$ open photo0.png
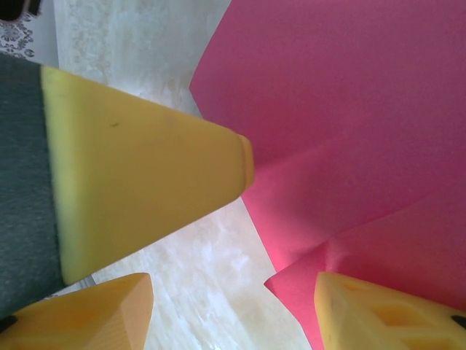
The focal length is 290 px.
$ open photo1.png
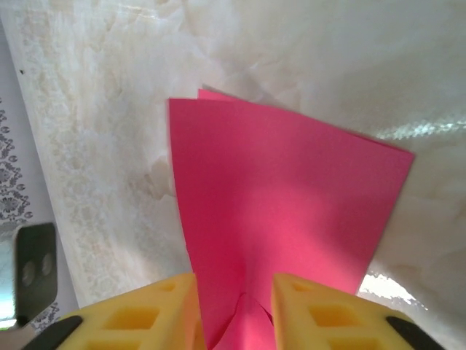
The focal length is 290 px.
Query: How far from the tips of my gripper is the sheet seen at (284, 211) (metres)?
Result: about 0.038 m
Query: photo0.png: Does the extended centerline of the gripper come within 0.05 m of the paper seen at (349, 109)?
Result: no
